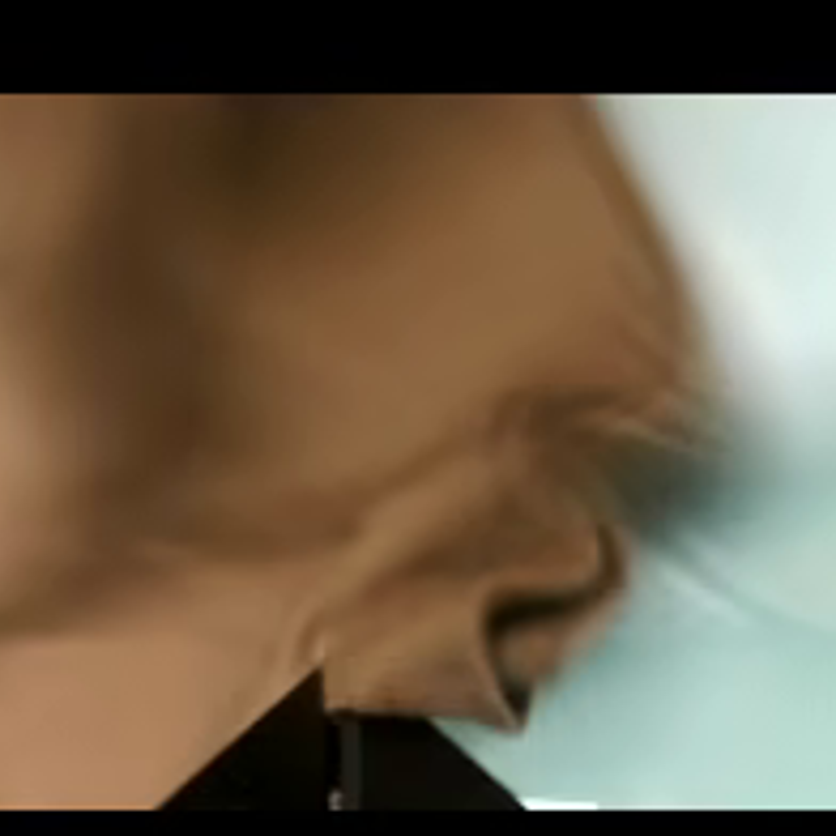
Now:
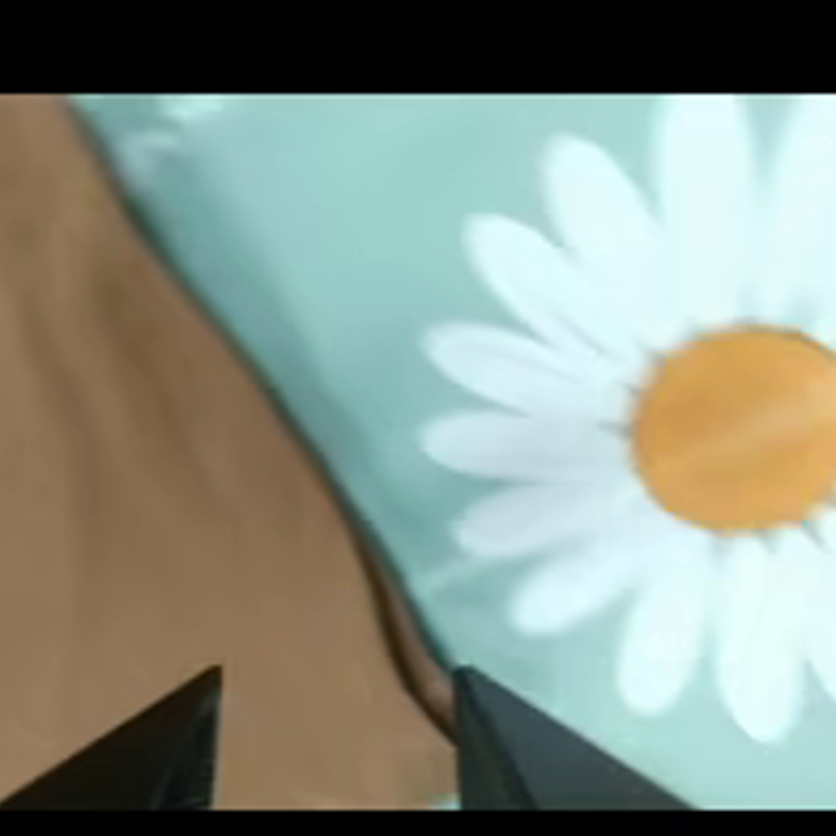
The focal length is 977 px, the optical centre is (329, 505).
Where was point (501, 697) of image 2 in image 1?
on the gripper
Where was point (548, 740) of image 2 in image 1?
on the gripper
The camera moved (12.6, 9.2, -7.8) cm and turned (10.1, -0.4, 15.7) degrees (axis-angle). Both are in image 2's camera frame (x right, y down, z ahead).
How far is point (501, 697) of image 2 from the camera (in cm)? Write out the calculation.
Same point in image 1: it moves with the camera, so can't triangulate
Depth ≈ 17.6 cm
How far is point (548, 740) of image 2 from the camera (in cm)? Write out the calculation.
Same point in image 1: it moves with the camera, so can't triangulate
Depth ≈ 15.6 cm
